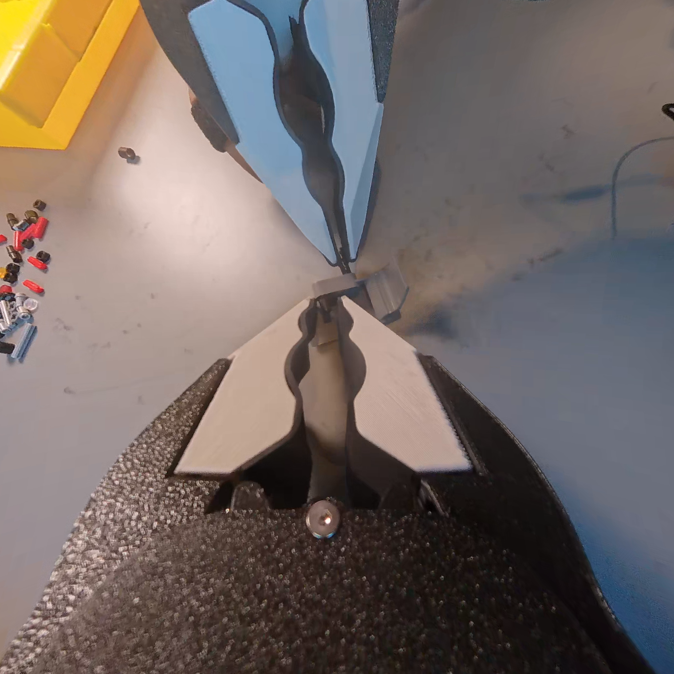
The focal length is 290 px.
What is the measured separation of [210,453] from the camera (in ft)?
0.220

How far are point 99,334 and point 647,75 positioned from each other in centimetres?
33.7

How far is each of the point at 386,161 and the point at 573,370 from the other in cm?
14.4

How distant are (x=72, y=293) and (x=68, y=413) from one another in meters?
0.081

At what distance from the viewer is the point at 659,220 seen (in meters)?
0.134

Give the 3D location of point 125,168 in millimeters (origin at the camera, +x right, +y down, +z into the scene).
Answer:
(-159, -126, 215)

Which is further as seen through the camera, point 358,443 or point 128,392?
point 128,392

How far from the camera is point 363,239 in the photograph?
0.531ft

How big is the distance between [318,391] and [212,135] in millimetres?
135

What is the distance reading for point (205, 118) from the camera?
0.133 m

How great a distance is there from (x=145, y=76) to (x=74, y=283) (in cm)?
18.3

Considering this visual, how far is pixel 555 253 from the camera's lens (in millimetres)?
140

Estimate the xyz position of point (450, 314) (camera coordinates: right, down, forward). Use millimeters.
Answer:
(55, -11, 143)

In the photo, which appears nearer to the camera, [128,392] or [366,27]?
[366,27]

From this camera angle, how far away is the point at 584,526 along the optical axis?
4.49 inches

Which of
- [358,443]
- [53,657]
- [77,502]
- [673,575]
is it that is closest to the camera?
[53,657]

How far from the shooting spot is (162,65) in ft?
0.768

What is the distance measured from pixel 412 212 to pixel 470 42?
0.394 ft

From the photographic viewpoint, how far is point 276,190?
0.416 ft

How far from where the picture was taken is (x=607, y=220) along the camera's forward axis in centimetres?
13.8

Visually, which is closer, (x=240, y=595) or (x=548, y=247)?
(x=240, y=595)

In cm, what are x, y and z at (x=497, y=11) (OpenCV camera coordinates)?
(9.8, -20.0, 17.9)

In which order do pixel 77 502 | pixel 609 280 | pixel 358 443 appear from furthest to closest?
pixel 77 502, pixel 609 280, pixel 358 443
